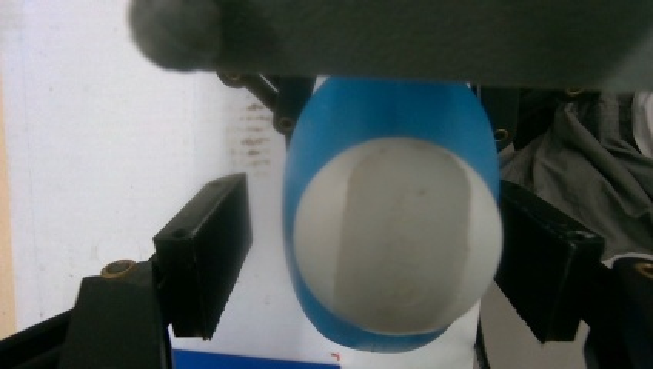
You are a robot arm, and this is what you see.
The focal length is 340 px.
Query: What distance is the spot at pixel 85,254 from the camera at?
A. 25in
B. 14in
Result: B.
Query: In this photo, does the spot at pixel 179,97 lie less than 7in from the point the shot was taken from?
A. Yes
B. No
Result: B.
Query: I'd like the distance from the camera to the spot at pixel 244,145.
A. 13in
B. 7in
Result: A.
